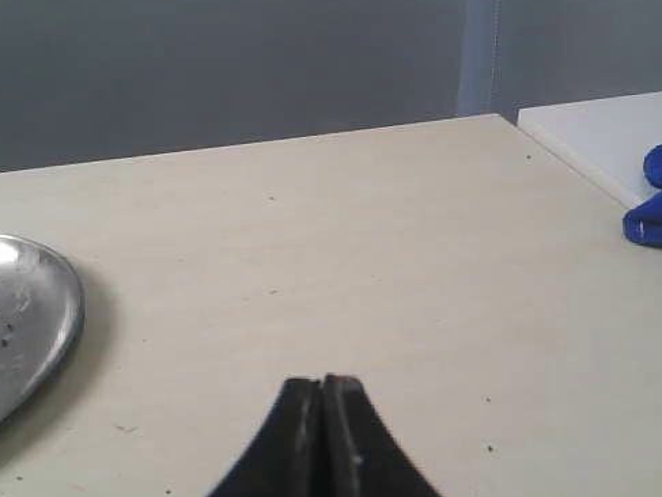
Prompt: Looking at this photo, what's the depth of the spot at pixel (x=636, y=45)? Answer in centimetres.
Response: 100.5 centimetres

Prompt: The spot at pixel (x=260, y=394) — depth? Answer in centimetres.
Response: 37.9 centimetres

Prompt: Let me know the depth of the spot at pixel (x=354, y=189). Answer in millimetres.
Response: 591 millimetres

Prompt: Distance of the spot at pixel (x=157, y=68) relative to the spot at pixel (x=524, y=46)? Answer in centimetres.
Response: 51.8 centimetres

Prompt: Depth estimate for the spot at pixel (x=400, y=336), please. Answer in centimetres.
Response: 41.9 centimetres

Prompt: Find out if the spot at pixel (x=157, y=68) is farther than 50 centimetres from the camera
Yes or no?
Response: yes

